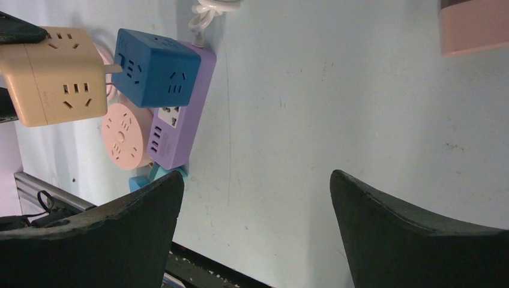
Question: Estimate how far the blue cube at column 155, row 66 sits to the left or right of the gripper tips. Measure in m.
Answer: left by 0.092 m

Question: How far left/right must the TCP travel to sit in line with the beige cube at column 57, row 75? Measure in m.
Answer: left by 0.135 m

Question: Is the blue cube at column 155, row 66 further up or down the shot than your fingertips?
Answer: up

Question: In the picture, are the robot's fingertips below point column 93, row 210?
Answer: no

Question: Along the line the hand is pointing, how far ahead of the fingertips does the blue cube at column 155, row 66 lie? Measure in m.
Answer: approximately 0.123 m

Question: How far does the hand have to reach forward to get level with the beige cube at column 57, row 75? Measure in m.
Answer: approximately 0.066 m

